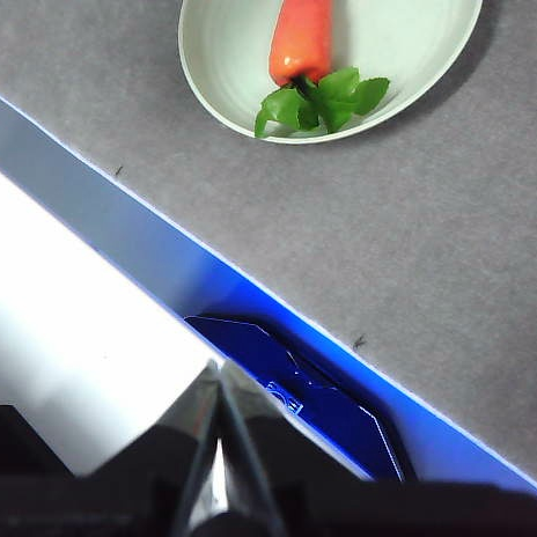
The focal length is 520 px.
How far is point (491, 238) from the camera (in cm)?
30.4
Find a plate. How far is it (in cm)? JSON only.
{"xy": [405, 41], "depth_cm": 33.7}
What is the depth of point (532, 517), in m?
0.054
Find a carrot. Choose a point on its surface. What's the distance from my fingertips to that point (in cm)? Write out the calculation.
Where the fingertips would meet: pixel (220, 376), depth ≈ 13.4 cm
Carrot: pixel (302, 35), depth ≈ 32.4 cm
Forward = object depth − fingertip depth = 32.4 − 13.4 = 19.0 cm
Right of the fingertips ≈ 5.1 cm
Down from the fingertips ≈ -17.5 cm
Straight-line distance = √(forward² + right² + down²) = √(19.0² + 5.1² + (-17.5)²) = 26.3 cm
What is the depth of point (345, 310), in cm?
32.6
